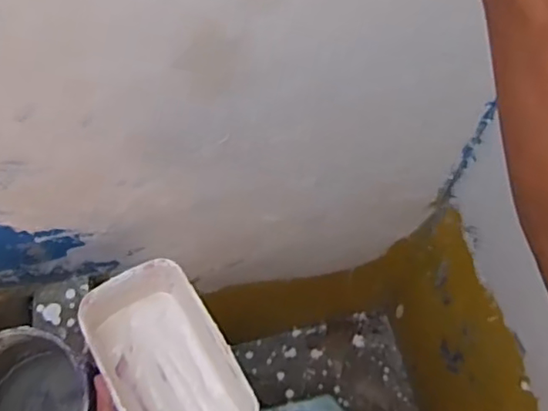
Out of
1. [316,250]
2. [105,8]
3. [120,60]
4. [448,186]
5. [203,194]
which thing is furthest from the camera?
[316,250]

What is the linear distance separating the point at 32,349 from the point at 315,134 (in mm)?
526

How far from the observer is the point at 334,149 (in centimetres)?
79.0

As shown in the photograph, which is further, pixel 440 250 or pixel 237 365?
pixel 440 250

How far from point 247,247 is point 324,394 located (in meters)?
0.730

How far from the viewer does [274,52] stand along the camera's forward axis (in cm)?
54.4

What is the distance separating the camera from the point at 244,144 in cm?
67.2

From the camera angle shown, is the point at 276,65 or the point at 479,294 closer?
the point at 276,65

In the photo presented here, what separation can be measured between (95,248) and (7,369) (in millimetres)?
199

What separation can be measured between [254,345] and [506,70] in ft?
4.675

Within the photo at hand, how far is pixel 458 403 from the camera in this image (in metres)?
1.266

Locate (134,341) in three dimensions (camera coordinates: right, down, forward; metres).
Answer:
(-0.148, 0.139, 0.610)

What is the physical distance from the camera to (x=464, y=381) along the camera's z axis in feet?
3.943

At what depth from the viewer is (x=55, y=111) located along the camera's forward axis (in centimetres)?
53.7

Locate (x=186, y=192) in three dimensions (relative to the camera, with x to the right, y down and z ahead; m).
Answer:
(-0.122, -0.022, 0.772)

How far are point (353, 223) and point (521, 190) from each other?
0.682 meters

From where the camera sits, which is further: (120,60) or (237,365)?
(237,365)

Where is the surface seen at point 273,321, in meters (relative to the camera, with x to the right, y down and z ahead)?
(-0.006, 0.319, 1.656)

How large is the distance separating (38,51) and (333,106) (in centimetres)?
36.8

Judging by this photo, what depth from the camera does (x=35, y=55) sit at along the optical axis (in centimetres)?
44.7

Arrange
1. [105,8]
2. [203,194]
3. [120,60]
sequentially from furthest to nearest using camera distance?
1. [203,194]
2. [120,60]
3. [105,8]

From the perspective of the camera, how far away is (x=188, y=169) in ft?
2.324

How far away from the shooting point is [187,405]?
59.0cm
